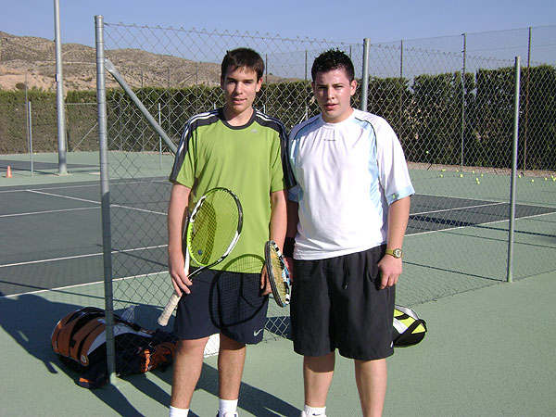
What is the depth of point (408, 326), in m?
4.160
